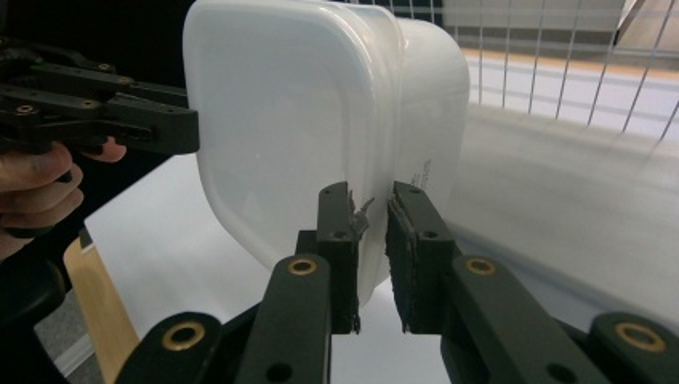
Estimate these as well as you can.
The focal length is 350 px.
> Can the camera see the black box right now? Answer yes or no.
No
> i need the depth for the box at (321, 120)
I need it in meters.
About 0.123 m
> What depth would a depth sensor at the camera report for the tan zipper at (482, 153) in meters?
Not in the image
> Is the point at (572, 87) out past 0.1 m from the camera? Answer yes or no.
Yes
